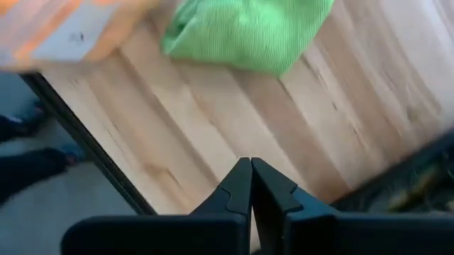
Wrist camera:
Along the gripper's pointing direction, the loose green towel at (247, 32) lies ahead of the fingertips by 136 mm.
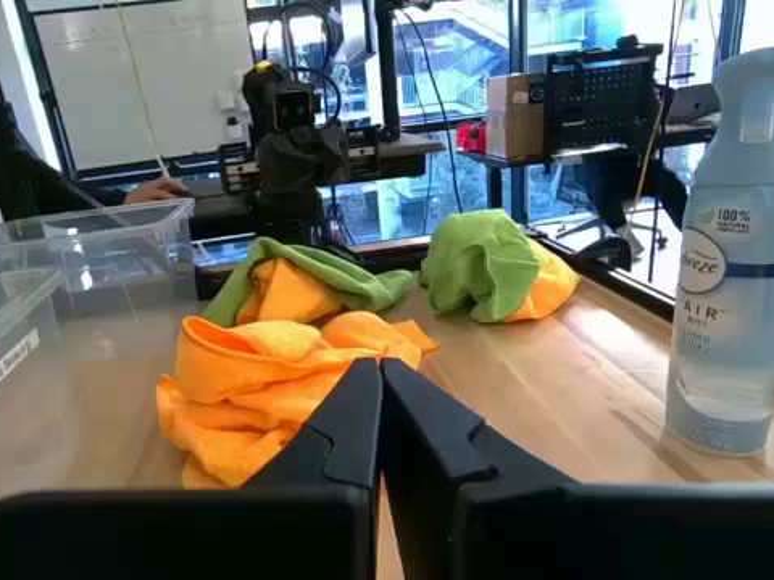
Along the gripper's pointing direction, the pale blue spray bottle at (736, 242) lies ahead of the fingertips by 188 mm.
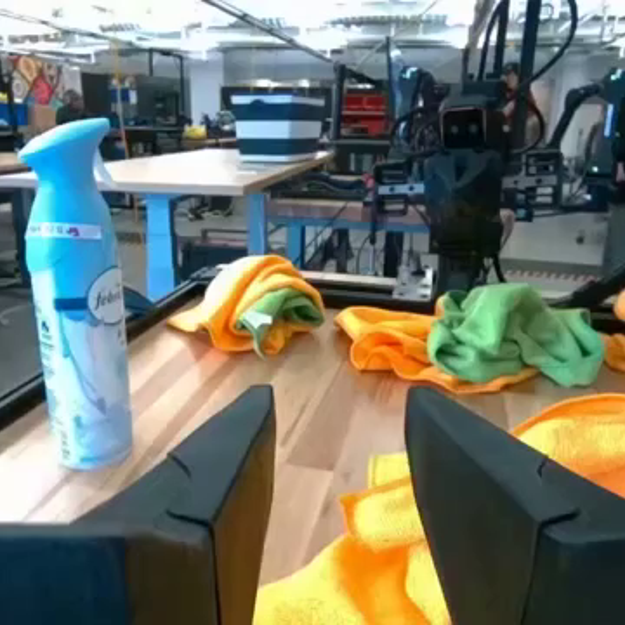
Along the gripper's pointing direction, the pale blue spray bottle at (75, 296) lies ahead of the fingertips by 253 mm.
